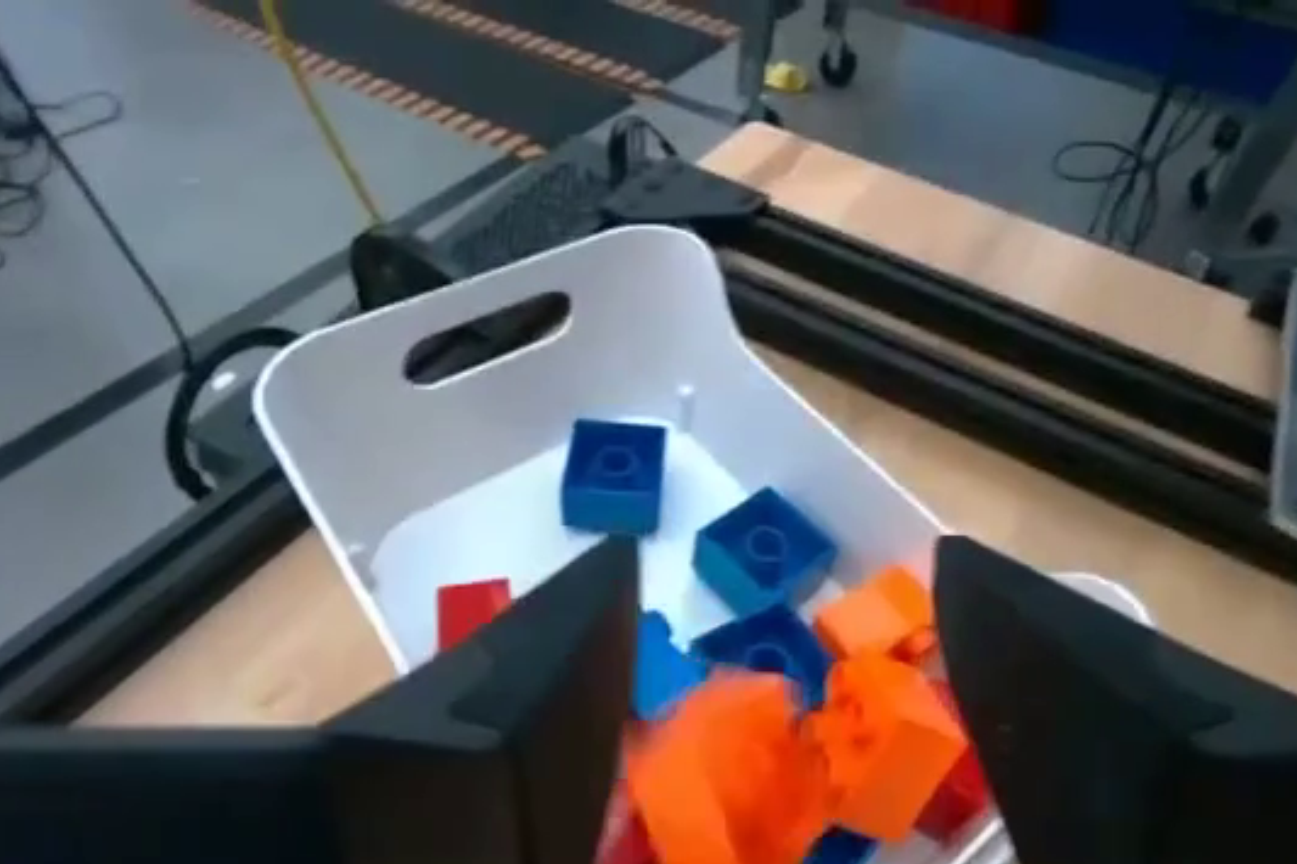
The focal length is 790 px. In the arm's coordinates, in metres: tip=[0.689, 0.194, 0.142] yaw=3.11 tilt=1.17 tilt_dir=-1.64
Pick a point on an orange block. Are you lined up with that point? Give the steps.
Orange block: at (886, 733)
Going straight down, the gripper lands at: (723, 816)
Gap right in the image ≈ 0.036 m
Gap up in the image ≈ 0.017 m
Image right, in the arm's axes = (cos(yaw), sin(yaw)) = (cos(3.11), sin(3.11)) = (-1.000, 0.032)
Image up, in the arm's axes = (-sin(yaw), cos(yaw)) = (-0.032, -1.000)
Move = gap right × image right + gap up × image up = 0.036 × (-1.000, 0.032) + 0.017 × (-0.032, -1.000) = (-0.037, -0.016) m
New position = tip + move = (0.689, 0.194) + (-0.037, -0.016) = (0.652, 0.178) m
Distance to move = √((-0.037)² + (-0.016)²) = 0.040 m
Lined up (within 0.02 m)? 0.040 ≥ 0.02, so no
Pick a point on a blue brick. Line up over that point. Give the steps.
Blue brick: at (767, 643)
Going straight down, the gripper lands at: (723, 816)
Gap right in the image ≈ 0.016 m
Gap up in the image ≈ 0.061 m
Image right, in the arm's axes = (cos(yaw), sin(yaw)) = (cos(3.11), sin(3.11)) = (-1.000, 0.032)
Image up, in the arm's axes = (-sin(yaw), cos(yaw)) = (-0.032, -1.000)
Move = gap right × image right + gap up × image up = 0.016 × (-1.000, 0.032) + 0.061 × (-0.032, -1.000) = (-0.018, -0.060) m
New position = tip + move = (0.689, 0.194) + (-0.018, -0.060) = (0.671, 0.134) m
Distance to move = √((-0.018)² + (-0.060)²) = 0.063 m
Lined up before moving (within 0.02 m)? 0.063 ≥ 0.02, so no
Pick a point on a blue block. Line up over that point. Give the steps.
Blue block: at (611, 485)
Going straight down, the gripper lands at: (723, 816)
Gap right in the image ≈ -0.034 m
Gap up in the image ≈ 0.117 m
Image right, in the arm's axes = (cos(yaw), sin(yaw)) = (cos(3.11), sin(3.11)) = (-1.000, 0.032)
Image up, in the arm's axes = (-sin(yaw), cos(yaw)) = (-0.032, -1.000)
Move = gap right × image right + gap up × image up = -0.034 × (-1.000, 0.032) + 0.117 × (-0.032, -1.000) = (0.030, -0.118) m
New position = tip + move = (0.689, 0.194) + (0.030, -0.118) = (0.719, 0.076) m
Distance to move = √(0.030² + (-0.118)²) = 0.122 m
Lined up before moving (within 0.02 m)? 0.122 ≥ 0.02, so no
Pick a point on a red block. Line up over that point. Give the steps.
Red block: at (470, 604)
Going straight down, the gripper lands at: (723, 816)
Gap right in the image ≈ -0.070 m
Gap up in the image ≈ 0.068 m
Image right, in the arm's axes = (cos(yaw), sin(yaw)) = (cos(3.11), sin(3.11)) = (-1.000, 0.032)
Image up, in the arm's axes = (-sin(yaw), cos(yaw)) = (-0.032, -1.000)
Move = gap right × image right + gap up × image up = -0.070 × (-1.000, 0.032) + 0.068 × (-0.032, -1.000) = (0.068, -0.070) m
New position = tip + move = (0.689, 0.194) + (0.068, -0.070) = (0.757, 0.124) m
Distance to move = √(0.068² + (-0.070)²) = 0.098 m
Lined up before moving (within 0.02 m)? 0.098 ≥ 0.02, so no
